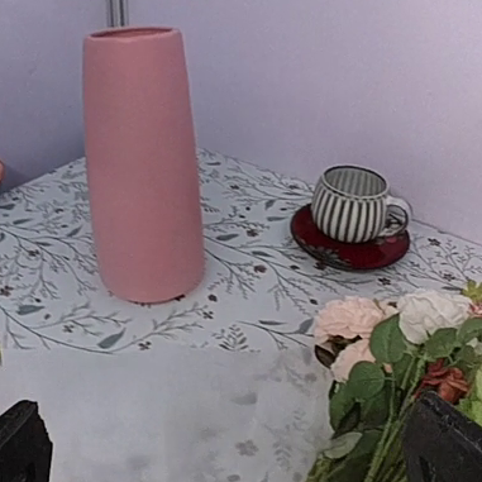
The pink vase is the destination. Which way should the grey striped mug be pushed: left or right?
left
Moving forward 200 mm, would the gripper's fingertips stop short of the grey striped mug?
yes
Vertical direction only, in the image: which way is the grey striped mug from the pink vase, up or down?
down
If the gripper moves 120 mm forward, will its fingertips overshoot the pink vase?
no
